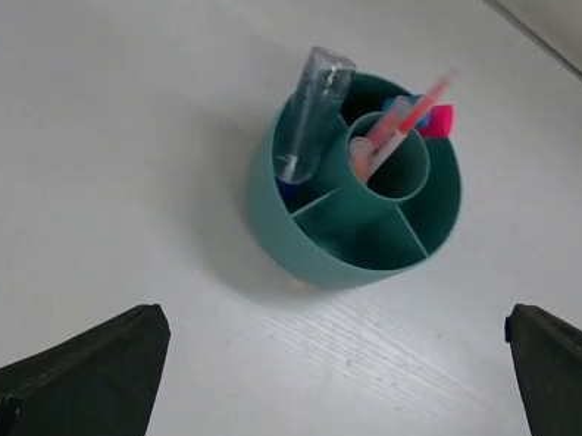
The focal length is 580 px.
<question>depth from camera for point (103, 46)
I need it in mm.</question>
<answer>It's 468 millimeters away.</answer>
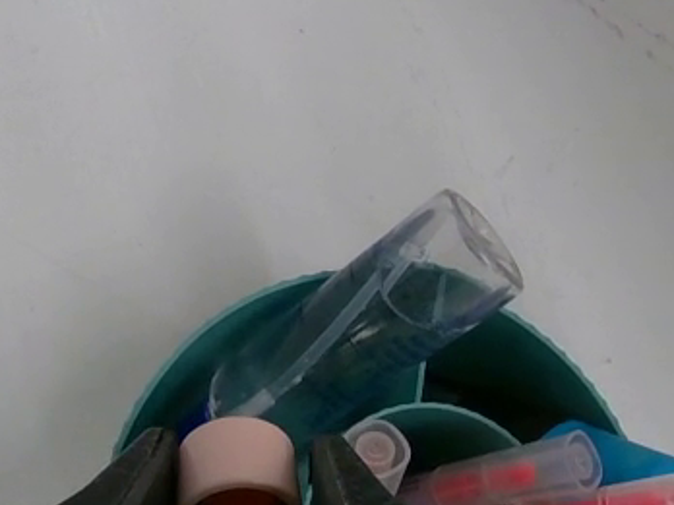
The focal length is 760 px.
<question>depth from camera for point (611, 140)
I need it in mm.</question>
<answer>It's 379 millimeters away.</answer>
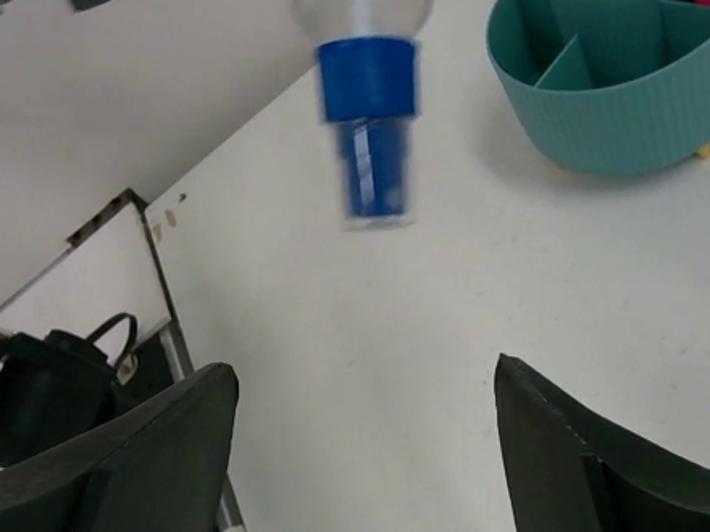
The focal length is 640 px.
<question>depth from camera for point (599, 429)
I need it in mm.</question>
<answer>It's 95 millimeters away.</answer>
